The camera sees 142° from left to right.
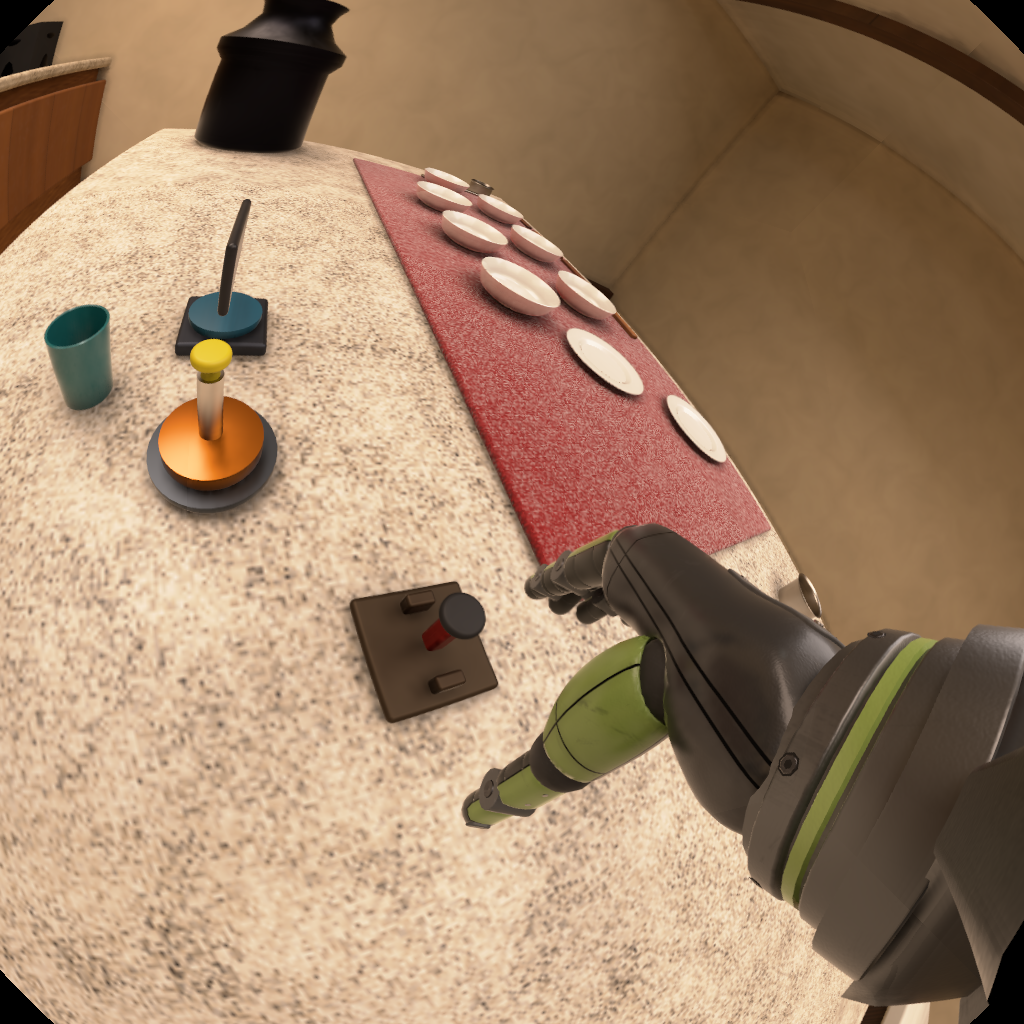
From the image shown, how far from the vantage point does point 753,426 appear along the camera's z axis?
3727 mm

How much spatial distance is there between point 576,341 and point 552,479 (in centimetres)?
41.9

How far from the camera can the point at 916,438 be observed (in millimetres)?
2383

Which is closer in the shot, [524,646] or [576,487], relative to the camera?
[524,646]

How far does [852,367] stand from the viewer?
2.797m

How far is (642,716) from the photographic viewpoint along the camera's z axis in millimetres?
85

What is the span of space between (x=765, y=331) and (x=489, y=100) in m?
3.477

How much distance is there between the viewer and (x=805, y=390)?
3226 millimetres

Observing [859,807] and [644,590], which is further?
[644,590]

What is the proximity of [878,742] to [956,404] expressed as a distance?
440.5cm

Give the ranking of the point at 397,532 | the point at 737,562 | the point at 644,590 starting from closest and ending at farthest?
the point at 644,590
the point at 397,532
the point at 737,562

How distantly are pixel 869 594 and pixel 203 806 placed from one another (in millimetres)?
4492

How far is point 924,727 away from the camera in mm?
28

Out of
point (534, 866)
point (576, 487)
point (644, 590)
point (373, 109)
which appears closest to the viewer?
point (644, 590)

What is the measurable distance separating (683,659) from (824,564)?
4.367 m

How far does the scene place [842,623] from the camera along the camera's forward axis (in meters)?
3.041

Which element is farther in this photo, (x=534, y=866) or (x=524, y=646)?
(x=524, y=646)

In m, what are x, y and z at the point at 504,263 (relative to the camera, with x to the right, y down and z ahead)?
(-0.016, -0.524, 0.766)

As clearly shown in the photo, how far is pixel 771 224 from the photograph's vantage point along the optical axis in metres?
3.089

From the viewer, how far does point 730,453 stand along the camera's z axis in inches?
156.31

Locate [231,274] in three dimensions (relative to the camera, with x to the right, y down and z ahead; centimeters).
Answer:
(-25.4, -21.5, 27.1)

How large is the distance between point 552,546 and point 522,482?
83 millimetres

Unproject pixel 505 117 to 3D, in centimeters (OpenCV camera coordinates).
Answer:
(-5.8, -351.6, 250.0)
